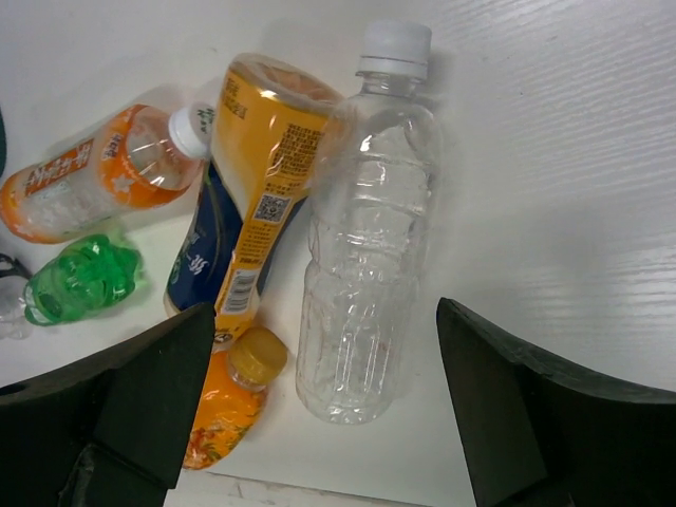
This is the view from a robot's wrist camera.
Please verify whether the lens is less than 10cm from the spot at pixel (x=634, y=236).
no
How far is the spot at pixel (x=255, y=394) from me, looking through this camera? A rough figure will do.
approximately 30cm
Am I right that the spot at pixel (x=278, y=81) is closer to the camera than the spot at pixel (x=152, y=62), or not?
yes
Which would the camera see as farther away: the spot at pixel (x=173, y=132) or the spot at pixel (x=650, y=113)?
the spot at pixel (x=173, y=132)
